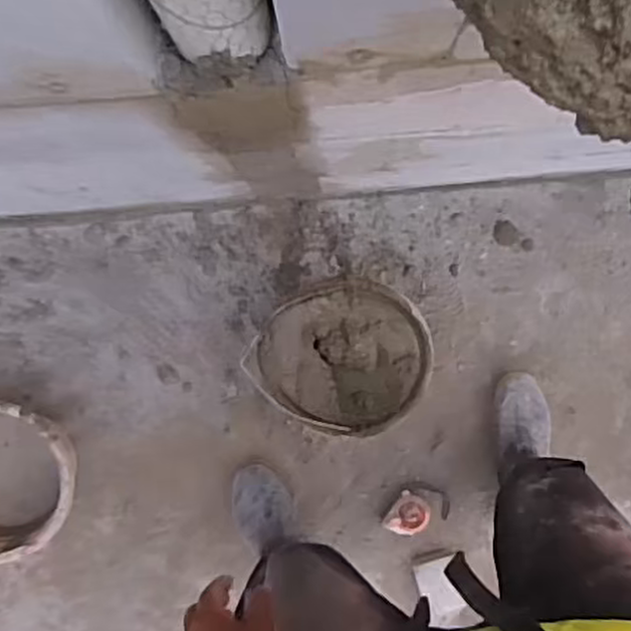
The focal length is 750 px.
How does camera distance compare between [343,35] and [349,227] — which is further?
[349,227]

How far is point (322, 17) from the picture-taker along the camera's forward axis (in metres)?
0.535

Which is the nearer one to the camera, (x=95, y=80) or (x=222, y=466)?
(x=95, y=80)

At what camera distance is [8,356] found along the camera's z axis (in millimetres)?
1345

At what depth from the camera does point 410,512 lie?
128.2 centimetres

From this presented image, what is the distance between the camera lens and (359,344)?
3.780ft

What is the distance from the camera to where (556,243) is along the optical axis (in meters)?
1.298

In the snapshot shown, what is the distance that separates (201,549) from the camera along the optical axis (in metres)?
1.309

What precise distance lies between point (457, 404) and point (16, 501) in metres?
0.736

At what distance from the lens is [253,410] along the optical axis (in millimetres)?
1309

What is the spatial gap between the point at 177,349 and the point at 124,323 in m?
0.095

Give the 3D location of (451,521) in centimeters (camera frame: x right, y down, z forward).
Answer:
(24.3, 36.9, 130.1)

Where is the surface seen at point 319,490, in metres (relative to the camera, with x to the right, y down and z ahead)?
(0.008, 0.310, 1.314)

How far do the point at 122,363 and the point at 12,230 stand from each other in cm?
27.6

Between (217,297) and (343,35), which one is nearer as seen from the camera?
(343,35)

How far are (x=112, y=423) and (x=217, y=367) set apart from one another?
0.197 meters

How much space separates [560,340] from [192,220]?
2.194ft

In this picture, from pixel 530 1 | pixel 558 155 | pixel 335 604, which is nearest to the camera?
pixel 530 1

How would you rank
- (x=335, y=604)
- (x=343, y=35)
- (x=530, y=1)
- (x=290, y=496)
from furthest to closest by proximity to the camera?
(x=290, y=496)
(x=335, y=604)
(x=343, y=35)
(x=530, y=1)

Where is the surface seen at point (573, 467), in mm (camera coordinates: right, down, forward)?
(297, 174, 825)

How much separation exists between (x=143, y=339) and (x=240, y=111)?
0.698m

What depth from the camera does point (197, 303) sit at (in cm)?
132.4

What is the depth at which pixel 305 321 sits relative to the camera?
1141 millimetres
